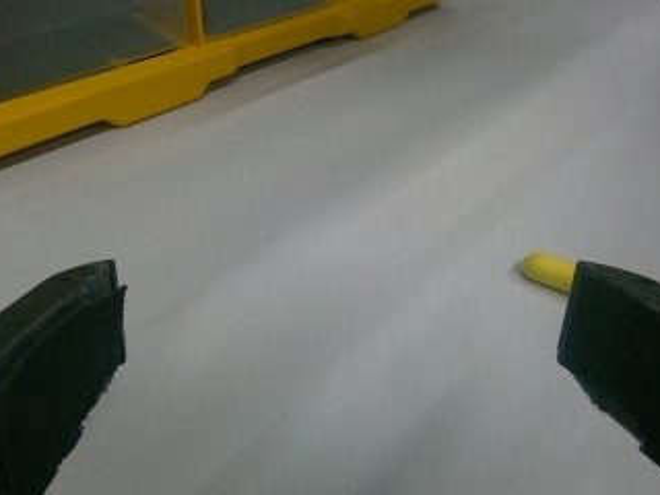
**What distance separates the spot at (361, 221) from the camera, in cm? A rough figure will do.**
20 cm.

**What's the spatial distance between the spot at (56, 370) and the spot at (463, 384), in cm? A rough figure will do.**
12 cm.

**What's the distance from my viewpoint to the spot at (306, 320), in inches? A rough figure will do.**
6 in.

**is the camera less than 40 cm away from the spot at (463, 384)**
Yes.

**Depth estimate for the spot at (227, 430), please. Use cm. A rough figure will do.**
13 cm.

